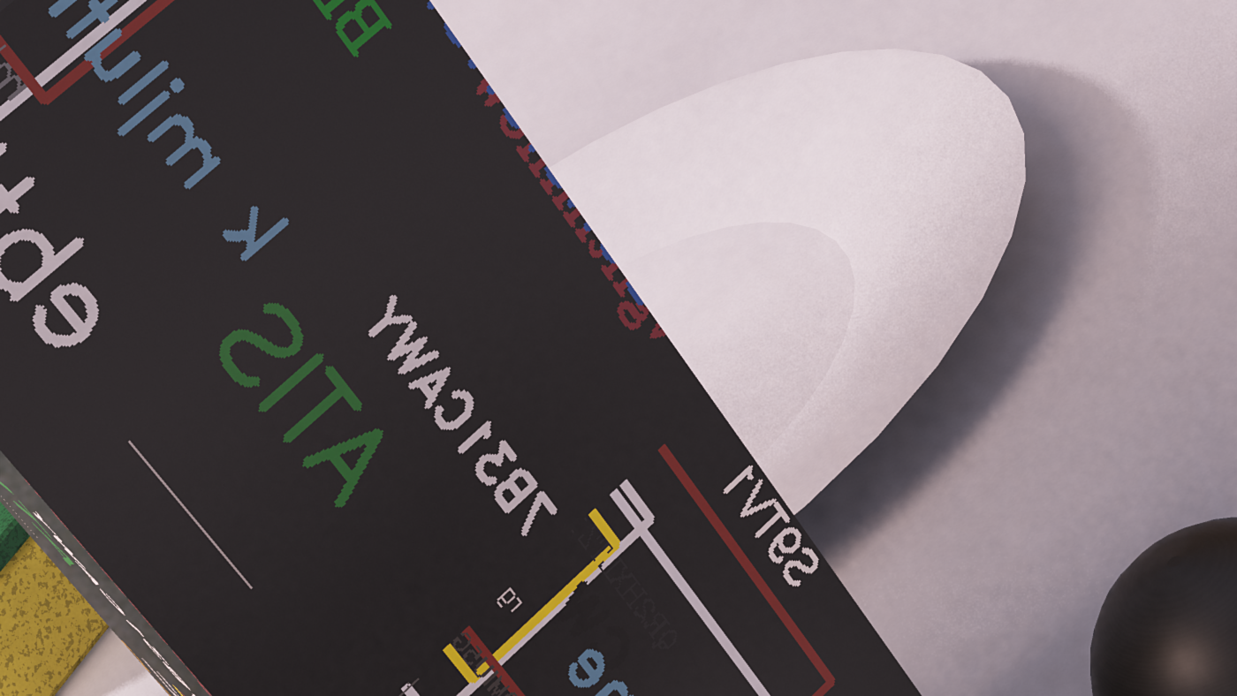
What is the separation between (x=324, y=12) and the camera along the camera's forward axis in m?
0.325

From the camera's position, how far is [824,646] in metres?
0.372

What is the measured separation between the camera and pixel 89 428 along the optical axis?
321mm

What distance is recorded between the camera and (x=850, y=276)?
1.974 feet

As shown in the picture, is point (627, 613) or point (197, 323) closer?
point (197, 323)

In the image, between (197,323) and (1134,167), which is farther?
(1134,167)

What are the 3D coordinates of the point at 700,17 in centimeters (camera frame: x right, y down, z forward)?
(2.3, -9.1, 77.8)

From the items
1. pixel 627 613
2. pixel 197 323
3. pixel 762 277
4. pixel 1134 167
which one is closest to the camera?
pixel 197 323

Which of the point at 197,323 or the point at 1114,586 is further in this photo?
the point at 1114,586

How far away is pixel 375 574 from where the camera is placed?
340 millimetres

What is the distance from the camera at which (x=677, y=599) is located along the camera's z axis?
360 millimetres

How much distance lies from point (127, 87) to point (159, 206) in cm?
1.4

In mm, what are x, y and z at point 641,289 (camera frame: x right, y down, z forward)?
(5, -14, 655)

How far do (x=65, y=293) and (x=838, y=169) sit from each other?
0.337 m

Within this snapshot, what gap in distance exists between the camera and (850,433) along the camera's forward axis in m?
0.529

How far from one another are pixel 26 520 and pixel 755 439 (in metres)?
0.224

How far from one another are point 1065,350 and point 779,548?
0.186 m

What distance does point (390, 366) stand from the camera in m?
0.336

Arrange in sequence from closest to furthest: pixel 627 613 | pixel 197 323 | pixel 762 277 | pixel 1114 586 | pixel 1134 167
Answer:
pixel 197 323 → pixel 627 613 → pixel 1114 586 → pixel 1134 167 → pixel 762 277

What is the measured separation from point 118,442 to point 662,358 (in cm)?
7.0

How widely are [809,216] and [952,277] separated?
83 millimetres

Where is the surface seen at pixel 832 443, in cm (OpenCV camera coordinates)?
(4.0, 1.8, 53.1)

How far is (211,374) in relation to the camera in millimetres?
326
